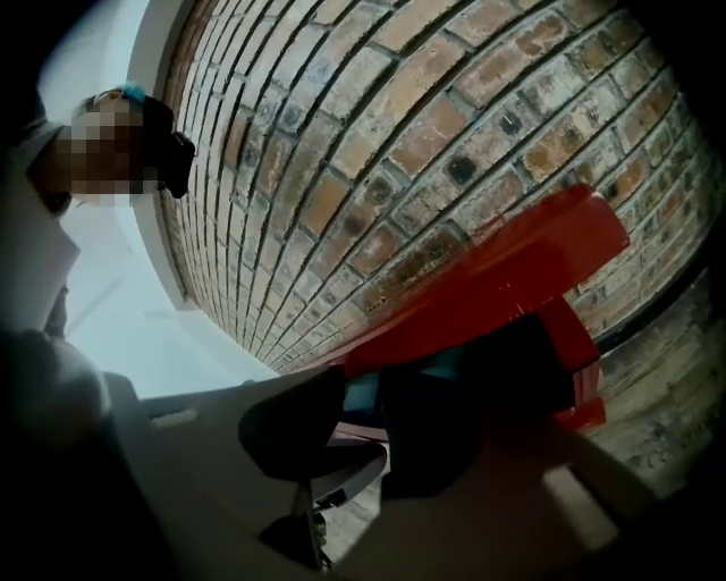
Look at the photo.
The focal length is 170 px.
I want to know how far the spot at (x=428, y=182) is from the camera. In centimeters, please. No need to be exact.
20 cm
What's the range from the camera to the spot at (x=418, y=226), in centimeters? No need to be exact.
24 cm
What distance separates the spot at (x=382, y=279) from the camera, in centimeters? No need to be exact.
31 cm
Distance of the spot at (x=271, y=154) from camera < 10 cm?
no
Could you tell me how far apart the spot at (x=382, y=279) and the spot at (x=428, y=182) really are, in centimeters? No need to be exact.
18 cm
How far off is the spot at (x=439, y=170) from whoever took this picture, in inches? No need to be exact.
7 in
